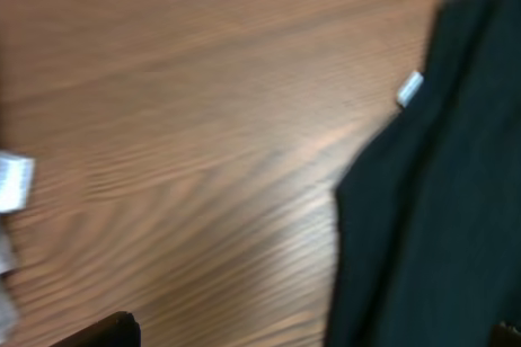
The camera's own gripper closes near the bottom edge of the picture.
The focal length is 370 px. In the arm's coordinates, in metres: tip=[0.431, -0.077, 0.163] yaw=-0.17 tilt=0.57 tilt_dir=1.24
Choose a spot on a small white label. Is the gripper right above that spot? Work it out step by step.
Small white label: pixel (408, 89)
Where the gripper would land: (289, 276)
Offset right in the picture ≈ 0.089 m
Offset up in the picture ≈ 0.143 m
Picture right, in the arm's axes = (cos(yaw), sin(yaw)) = (cos(-0.17), sin(-0.17)) = (0.986, -0.169)
Picture up, in the arm's axes = (-sin(yaw), cos(yaw)) = (0.169, 0.986)
Move = offset right · picture right + offset up · picture up = 0.089 · (0.986, -0.169) + 0.143 · (0.169, 0.986) = (0.112, 0.126) m
Target = tip + move = (0.431, -0.077) + (0.112, 0.126) = (0.543, 0.049) m
Distance to move = √(0.112² + 0.126²) = 0.169 m
Lined up (within 0.02 m)? 0.169 ≥ 0.02, so no
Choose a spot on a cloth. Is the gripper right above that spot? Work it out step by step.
Cloth: pixel (506, 193)
Where the gripper would land: (289, 276)
Offset right in the picture ≈ 0.168 m
Offset up in the picture ≈ 0.064 m
Picture right, in the arm's axes = (cos(yaw), sin(yaw)) = (cos(-0.17), sin(-0.17)) = (0.986, -0.169)
Picture up, in the arm's axes = (-sin(yaw), cos(yaw)) = (0.169, 0.986)
Move = offset right · picture right + offset up · picture up = 0.168 · (0.986, -0.169) + 0.064 · (0.169, 0.986) = (0.176, 0.035) m
Target = tip + move = (0.431, -0.077) + (0.176, 0.035) = (0.607, -0.042) m
Distance to move = √(0.176² + 0.035²) = 0.179 m
Lined up (within 0.02 m)? 0.179 ≥ 0.02, so no
